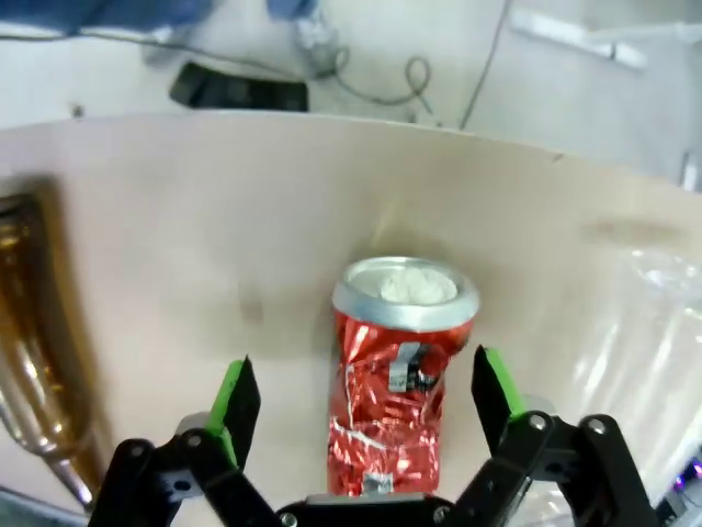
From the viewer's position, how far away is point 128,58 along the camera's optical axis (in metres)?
0.797

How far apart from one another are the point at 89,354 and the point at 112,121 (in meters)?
0.113

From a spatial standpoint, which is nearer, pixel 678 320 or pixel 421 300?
pixel 421 300

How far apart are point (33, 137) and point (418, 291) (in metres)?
0.168

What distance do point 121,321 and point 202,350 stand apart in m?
0.041

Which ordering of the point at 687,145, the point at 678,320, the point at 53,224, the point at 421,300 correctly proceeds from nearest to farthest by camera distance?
the point at 421,300
the point at 53,224
the point at 678,320
the point at 687,145

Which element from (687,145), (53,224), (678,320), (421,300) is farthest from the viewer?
(687,145)

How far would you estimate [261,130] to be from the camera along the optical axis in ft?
0.443

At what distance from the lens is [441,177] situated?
14.5 centimetres

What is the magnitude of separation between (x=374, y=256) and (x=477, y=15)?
96.1 cm

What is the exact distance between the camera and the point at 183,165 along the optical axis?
0.450ft

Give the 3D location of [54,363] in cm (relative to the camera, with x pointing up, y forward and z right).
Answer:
(-4.3, 14.8, -13.9)

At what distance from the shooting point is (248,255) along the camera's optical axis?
0.153m

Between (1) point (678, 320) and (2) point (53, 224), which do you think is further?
(1) point (678, 320)

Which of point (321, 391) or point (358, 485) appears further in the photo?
point (321, 391)

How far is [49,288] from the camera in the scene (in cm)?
14.7

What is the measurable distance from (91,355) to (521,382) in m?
0.218

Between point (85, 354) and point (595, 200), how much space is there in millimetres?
252

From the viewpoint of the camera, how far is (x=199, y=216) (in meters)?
0.145

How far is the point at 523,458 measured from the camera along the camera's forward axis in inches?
3.50

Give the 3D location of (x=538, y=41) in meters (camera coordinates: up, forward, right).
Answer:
(0.597, 0.838, 0.482)

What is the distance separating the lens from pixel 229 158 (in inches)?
5.43

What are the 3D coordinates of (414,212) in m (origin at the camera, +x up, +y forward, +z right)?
(0.023, 0.150, 0.024)
